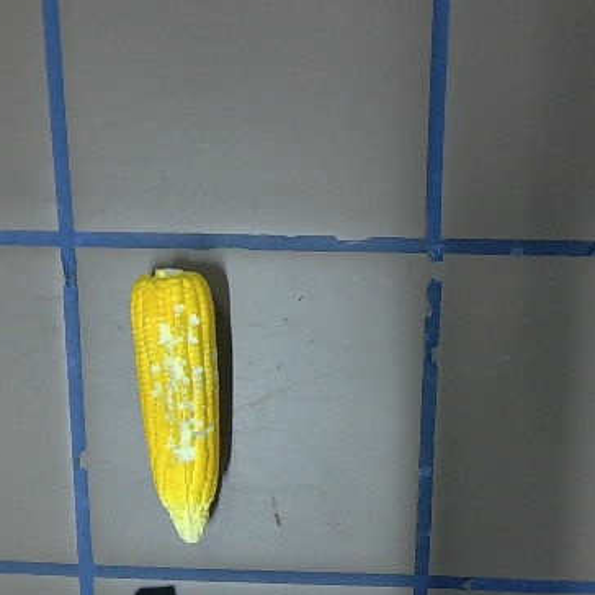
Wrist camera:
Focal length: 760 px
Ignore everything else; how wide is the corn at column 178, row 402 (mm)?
48 mm
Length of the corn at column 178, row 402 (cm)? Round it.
18 cm
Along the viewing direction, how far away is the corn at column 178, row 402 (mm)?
464 mm
